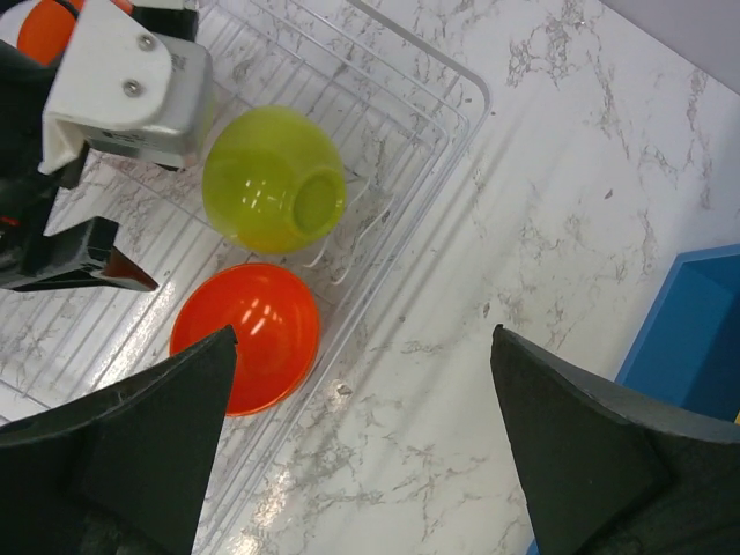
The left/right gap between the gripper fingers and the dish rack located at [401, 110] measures 3.6cm right.
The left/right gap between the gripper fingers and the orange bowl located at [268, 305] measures 7.6cm left.
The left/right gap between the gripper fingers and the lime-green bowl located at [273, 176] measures 6.0cm left.
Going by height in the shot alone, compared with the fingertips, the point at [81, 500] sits lower.
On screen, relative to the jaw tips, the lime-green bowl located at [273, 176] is higher.
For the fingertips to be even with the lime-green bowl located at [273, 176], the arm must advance 16.7cm.
